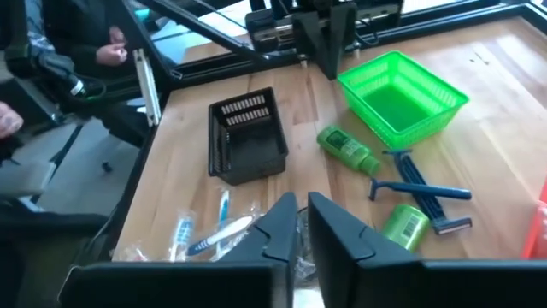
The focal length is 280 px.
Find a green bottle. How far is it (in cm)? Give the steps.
Location: (348, 150)
Edges: (321, 131), (376, 170)
Size in the image = √((376 − 321)² + (170 − 131)²) = 67 px
Real size ≈ 9.6 cm
Depth = focal length × real size ÷ size in the image = 280 × 9.6 ÷ 67 = 40.1 cm
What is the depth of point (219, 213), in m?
0.383
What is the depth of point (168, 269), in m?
0.034
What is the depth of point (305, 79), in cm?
53.7
